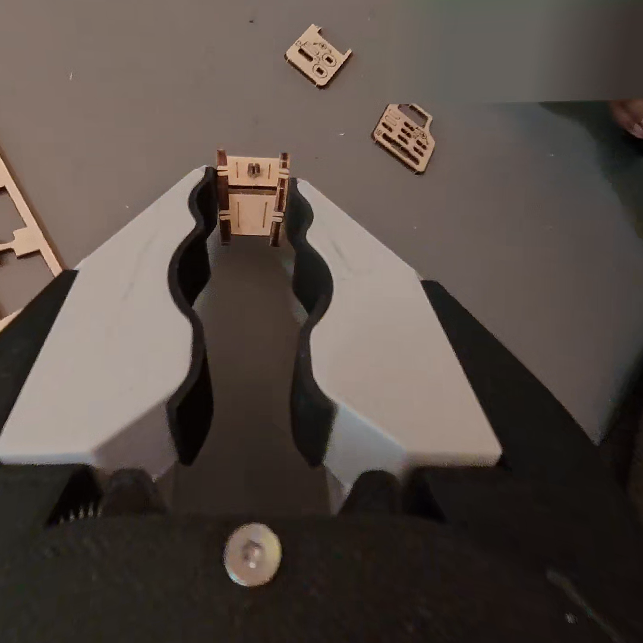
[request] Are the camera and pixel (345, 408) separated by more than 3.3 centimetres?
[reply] Yes
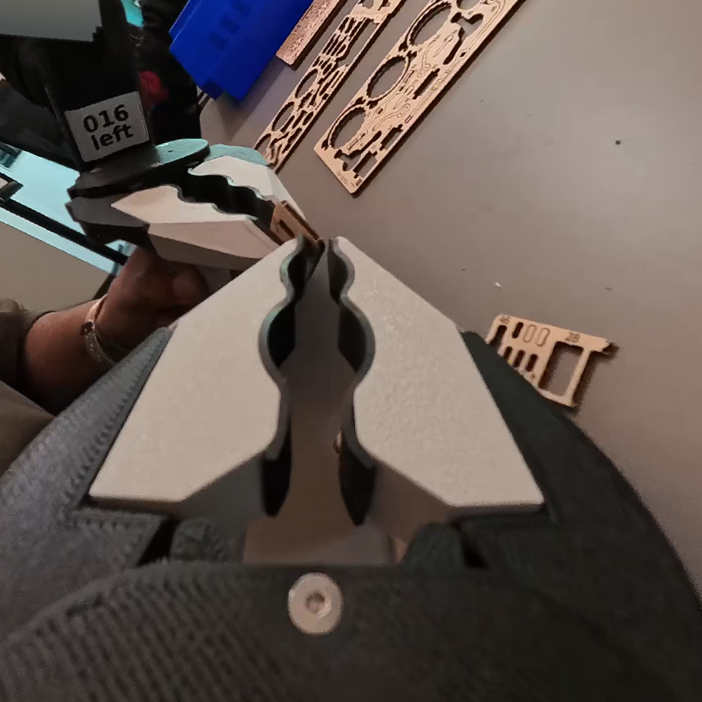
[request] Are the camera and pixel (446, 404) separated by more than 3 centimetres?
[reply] Yes
